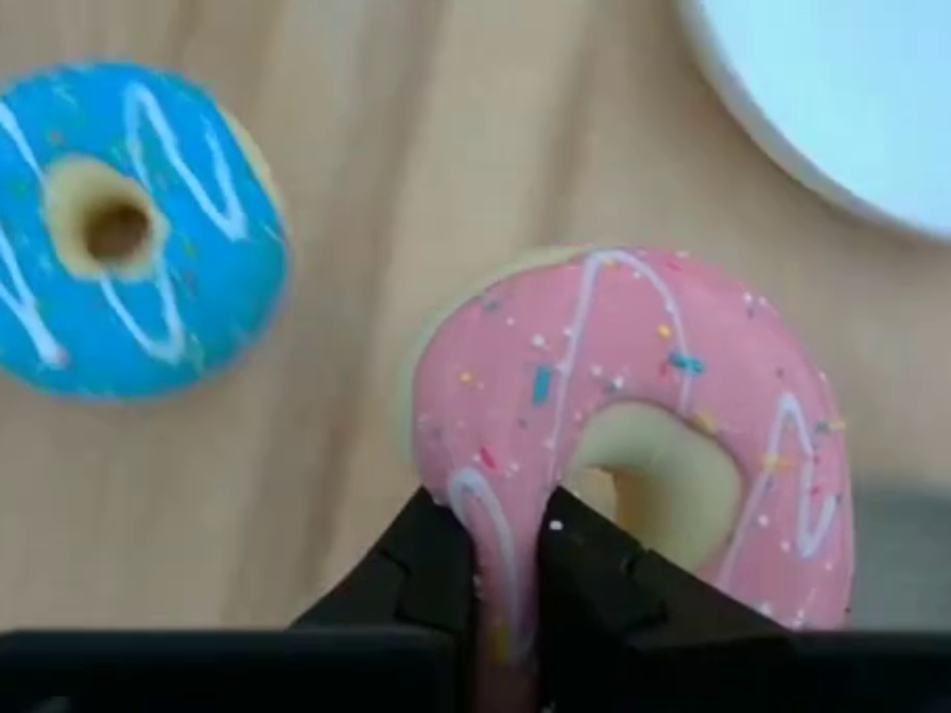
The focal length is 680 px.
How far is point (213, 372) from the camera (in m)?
0.185
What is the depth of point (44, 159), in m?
0.154
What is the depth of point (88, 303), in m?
0.154
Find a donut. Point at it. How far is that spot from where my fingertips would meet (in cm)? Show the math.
Where the fingertips would meet: pixel (487, 488), depth ≈ 10.9 cm
Donut: pixel (109, 249), depth ≈ 17.2 cm
Ahead = object depth − fingertip depth = 17.2 − 10.9 = 6.3 cm
Right of the fingertips ≈ -9.1 cm
Down from the fingertips ≈ -5.1 cm
Total distance = √(ahead² + right² + down²) = √(6.3² + (-9.1)² + (-5.1)²) = 12.2 cm
